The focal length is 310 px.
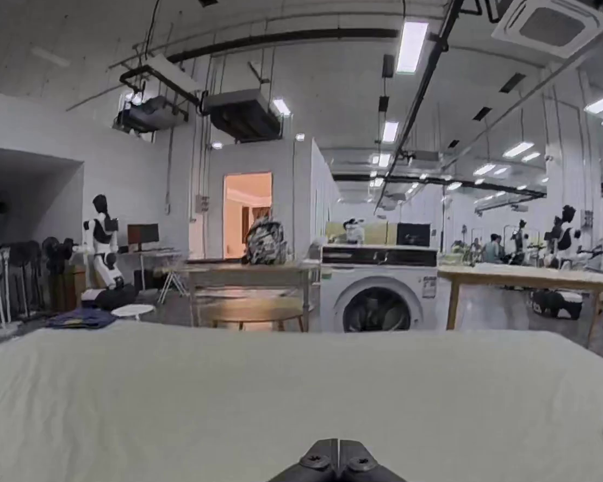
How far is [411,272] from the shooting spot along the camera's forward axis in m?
1.450

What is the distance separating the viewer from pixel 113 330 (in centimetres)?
98.0

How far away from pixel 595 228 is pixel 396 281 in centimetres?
635.2

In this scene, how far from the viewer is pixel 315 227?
7.088m

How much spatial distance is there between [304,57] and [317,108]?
7.198ft

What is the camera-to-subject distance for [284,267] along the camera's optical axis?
166.6 cm

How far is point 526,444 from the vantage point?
317 millimetres

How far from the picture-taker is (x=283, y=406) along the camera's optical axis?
1.703 feet

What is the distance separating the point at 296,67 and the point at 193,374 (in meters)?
7.784

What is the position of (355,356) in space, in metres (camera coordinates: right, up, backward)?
(0.141, -0.304, -0.771)

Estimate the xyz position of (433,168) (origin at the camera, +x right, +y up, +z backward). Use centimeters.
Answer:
(362.4, 216.7, -813.4)

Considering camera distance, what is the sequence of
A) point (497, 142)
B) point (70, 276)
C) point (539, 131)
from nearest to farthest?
point (70, 276) → point (539, 131) → point (497, 142)

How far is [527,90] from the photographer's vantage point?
610.9 cm

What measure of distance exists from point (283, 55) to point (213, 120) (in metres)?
2.415

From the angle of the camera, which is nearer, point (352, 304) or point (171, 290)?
point (352, 304)

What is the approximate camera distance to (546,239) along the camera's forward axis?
4.256 metres

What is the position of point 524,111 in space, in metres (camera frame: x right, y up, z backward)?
(5.220, 3.508, -5.931)

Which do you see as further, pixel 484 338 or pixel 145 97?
pixel 145 97

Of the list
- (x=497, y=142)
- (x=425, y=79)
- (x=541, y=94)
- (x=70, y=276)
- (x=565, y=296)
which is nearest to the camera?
(x=565, y=296)

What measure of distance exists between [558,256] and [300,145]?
17.554ft

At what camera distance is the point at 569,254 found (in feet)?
10.293

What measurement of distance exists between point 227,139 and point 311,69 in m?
2.653

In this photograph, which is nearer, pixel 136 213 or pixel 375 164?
pixel 136 213
